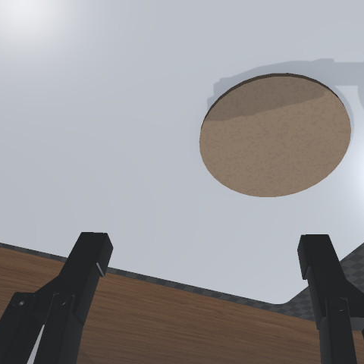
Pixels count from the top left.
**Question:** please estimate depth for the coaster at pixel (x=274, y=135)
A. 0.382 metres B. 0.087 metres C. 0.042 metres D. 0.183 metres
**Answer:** D.

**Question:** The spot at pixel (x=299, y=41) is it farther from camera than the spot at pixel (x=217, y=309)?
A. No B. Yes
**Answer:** A.

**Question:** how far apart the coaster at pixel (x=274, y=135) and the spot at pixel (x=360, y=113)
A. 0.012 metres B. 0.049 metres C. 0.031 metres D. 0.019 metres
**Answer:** B.

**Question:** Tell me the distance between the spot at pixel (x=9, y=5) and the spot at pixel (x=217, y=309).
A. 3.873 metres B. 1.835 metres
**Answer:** B.

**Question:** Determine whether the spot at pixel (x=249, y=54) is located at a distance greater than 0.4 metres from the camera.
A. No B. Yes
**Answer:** A.

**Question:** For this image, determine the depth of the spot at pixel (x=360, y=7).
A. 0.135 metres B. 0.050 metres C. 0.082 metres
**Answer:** A.

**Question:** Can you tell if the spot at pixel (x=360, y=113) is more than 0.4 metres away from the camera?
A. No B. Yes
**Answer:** A.

